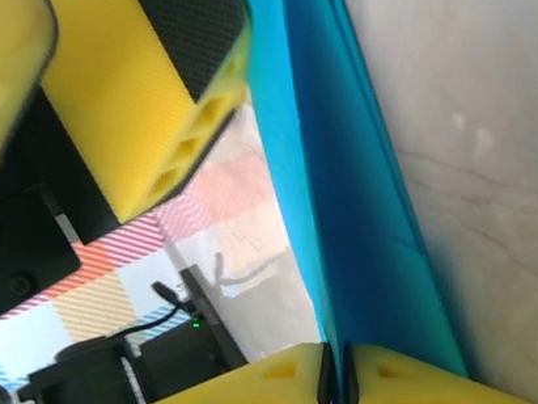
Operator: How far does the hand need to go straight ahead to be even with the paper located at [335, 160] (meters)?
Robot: 0.006 meters
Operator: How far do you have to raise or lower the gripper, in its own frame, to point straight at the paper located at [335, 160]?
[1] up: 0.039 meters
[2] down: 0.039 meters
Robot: [1] up: 0.039 meters
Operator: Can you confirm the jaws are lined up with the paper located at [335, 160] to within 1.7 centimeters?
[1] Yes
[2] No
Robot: [2] No
